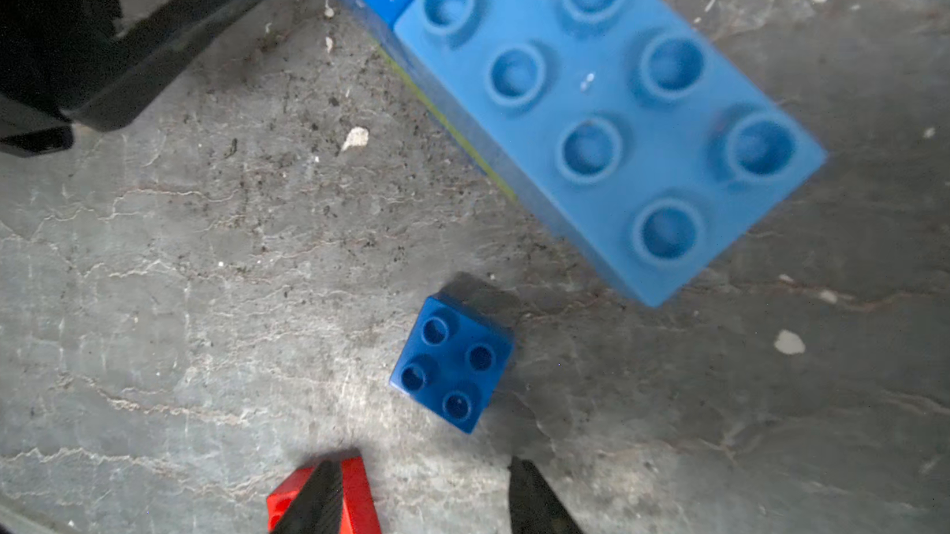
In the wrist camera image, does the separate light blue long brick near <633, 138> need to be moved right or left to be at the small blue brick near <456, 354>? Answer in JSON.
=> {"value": "left"}
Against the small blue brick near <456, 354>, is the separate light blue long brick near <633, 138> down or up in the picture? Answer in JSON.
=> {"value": "up"}
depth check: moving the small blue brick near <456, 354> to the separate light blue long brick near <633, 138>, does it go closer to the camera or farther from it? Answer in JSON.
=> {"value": "closer"}
